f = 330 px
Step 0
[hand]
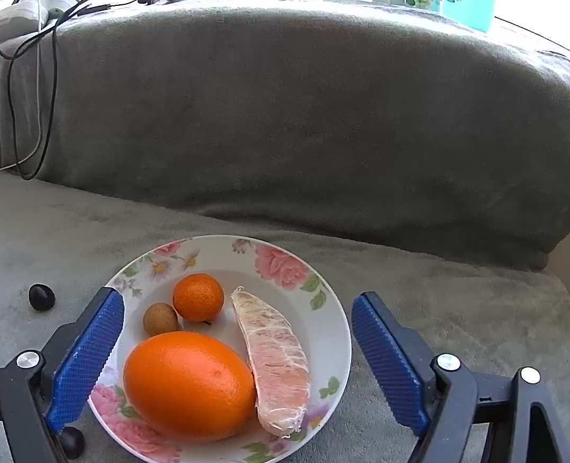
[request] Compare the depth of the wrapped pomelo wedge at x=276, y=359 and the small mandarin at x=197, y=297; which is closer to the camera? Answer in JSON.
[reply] {"estimate": "wrapped pomelo wedge"}
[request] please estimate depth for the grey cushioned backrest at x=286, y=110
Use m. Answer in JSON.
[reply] {"estimate_m": 0.253}
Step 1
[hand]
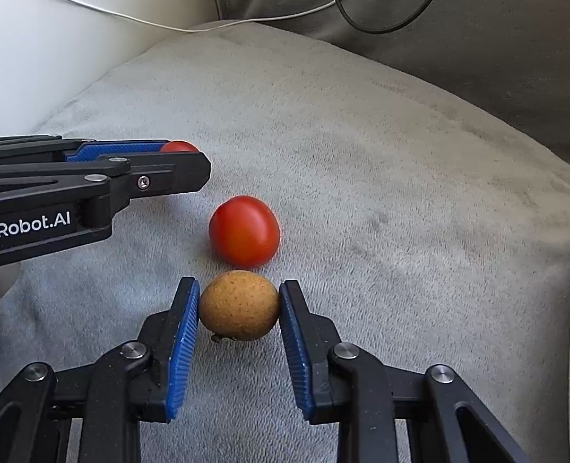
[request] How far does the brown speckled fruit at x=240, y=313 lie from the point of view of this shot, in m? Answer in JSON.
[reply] {"estimate_m": 0.111}
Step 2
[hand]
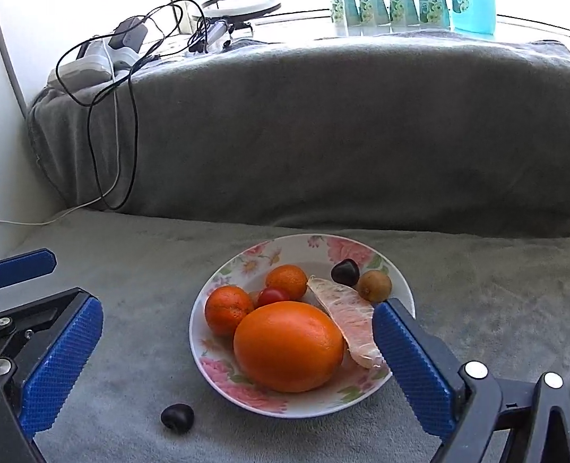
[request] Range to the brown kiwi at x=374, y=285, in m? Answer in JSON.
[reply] {"estimate_m": 0.248}
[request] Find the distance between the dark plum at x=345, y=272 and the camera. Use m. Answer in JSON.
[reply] {"estimate_m": 0.278}
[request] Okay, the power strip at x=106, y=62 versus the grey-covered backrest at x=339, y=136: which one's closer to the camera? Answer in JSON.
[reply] {"estimate": "grey-covered backrest"}
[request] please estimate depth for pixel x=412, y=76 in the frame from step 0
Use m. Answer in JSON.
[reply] {"estimate_m": 0.213}
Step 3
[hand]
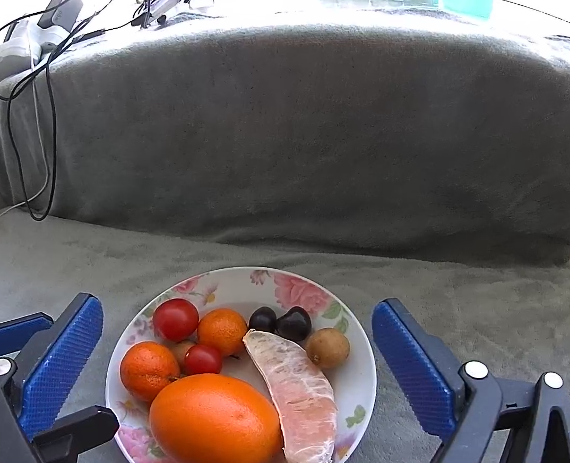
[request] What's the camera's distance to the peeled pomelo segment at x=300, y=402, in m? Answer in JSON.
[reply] {"estimate_m": 0.173}
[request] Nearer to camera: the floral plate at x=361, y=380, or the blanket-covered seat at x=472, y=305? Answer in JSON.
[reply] {"estimate": "floral plate"}
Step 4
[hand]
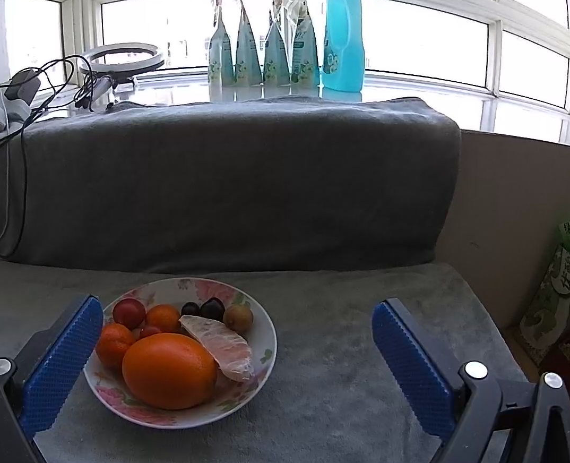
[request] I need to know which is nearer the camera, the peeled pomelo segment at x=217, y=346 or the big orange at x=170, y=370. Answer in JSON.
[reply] {"estimate": "big orange"}
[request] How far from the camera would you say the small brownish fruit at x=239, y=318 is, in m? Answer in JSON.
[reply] {"estimate_m": 0.292}
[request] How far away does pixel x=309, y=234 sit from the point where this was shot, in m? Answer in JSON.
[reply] {"estimate_m": 0.418}
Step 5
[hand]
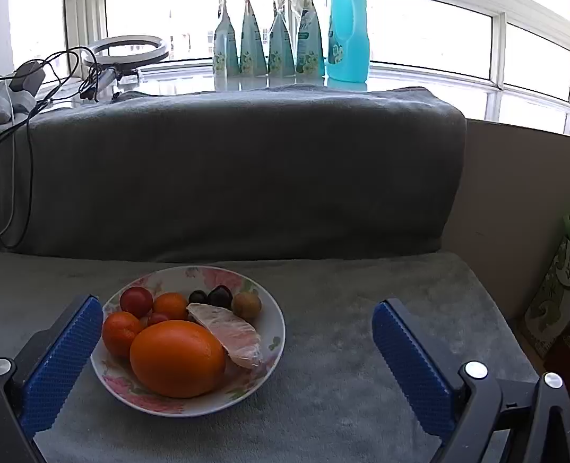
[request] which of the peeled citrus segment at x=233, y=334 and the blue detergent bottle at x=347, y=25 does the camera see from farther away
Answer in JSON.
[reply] {"estimate": "blue detergent bottle"}
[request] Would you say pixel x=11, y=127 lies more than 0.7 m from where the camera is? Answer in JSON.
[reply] {"estimate": false}
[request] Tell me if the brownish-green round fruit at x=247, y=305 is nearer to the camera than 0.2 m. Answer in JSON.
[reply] {"estimate": false}
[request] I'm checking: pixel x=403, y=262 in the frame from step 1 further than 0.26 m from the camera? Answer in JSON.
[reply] {"estimate": false}
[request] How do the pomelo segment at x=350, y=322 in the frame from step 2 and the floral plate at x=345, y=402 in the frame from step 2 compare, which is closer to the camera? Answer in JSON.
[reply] {"estimate": "floral plate"}
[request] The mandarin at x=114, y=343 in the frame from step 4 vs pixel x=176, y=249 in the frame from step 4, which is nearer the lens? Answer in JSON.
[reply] {"estimate": "mandarin at x=114, y=343 in the frame from step 4"}
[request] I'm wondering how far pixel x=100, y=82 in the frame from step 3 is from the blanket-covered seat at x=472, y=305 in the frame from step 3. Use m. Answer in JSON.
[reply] {"estimate_m": 0.380}
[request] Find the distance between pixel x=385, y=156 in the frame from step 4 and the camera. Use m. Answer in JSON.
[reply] {"estimate_m": 0.372}
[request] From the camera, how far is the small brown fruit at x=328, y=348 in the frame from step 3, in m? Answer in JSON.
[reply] {"estimate_m": 0.193}
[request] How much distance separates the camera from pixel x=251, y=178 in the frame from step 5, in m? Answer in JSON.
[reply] {"estimate_m": 0.378}
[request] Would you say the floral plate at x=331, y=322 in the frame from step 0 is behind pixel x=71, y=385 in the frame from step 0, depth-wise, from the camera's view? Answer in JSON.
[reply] {"estimate": true}
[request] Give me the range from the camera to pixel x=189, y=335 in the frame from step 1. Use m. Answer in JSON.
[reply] {"estimate_m": 0.097}
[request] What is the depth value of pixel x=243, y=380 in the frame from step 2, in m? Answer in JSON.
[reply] {"estimate_m": 0.222}
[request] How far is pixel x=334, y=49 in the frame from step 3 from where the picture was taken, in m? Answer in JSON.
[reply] {"estimate_m": 0.197}
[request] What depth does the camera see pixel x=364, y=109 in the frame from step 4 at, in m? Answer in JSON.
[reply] {"estimate_m": 0.377}
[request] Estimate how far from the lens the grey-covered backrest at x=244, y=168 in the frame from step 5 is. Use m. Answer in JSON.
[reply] {"estimate_m": 0.371}
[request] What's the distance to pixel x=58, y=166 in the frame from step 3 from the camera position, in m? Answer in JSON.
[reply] {"estimate_m": 0.317}
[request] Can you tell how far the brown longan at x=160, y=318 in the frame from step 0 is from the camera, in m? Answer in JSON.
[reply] {"estimate_m": 0.210}
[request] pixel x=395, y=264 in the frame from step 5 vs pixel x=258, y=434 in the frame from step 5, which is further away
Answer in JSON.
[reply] {"estimate": "pixel x=395, y=264 in the frame from step 5"}
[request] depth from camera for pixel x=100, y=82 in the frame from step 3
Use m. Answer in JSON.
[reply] {"estimate_m": 0.233}
